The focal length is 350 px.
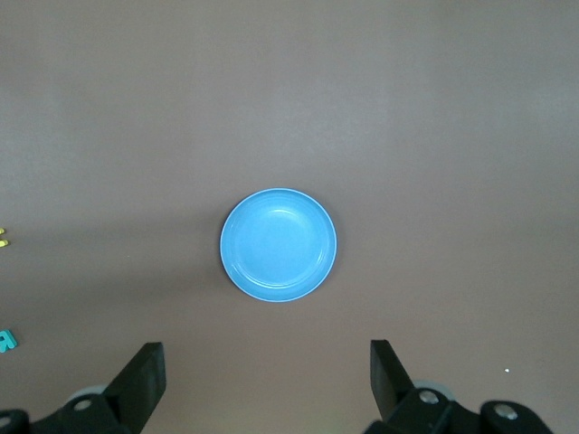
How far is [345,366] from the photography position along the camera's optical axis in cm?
66.1

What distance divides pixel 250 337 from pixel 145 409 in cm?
52.8

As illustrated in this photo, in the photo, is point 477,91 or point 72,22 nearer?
point 72,22

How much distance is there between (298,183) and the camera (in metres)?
0.603

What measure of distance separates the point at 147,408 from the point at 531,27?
774 mm

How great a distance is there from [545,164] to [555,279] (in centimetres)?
22.8

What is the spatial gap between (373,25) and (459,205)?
346 millimetres

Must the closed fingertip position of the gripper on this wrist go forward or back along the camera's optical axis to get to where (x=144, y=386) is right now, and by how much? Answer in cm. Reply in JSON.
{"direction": "back", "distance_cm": 3.7}

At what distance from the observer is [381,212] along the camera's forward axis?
62.3 cm

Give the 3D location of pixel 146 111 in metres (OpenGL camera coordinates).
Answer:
(-0.235, 0.173, -0.563)

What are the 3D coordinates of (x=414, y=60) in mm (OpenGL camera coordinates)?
(209, 269, -590)

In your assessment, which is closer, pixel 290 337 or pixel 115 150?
pixel 115 150

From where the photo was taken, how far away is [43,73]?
1.776 feet

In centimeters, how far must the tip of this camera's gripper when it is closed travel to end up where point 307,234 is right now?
45.0

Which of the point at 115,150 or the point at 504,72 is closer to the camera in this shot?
the point at 115,150

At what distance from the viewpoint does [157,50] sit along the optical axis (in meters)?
0.551

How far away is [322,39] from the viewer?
1.875ft

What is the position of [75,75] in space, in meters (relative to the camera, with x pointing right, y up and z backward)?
(-0.340, 0.225, -0.546)

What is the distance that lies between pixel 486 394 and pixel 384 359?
738mm

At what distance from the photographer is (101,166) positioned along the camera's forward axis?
1.868ft

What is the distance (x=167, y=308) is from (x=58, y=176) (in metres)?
0.283

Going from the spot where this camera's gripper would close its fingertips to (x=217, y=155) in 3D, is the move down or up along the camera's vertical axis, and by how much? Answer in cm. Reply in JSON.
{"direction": "up", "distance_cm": 16.4}

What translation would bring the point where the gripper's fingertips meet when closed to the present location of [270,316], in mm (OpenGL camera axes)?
(-26, -118, -469)

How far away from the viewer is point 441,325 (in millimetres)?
666

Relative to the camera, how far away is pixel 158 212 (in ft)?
1.931
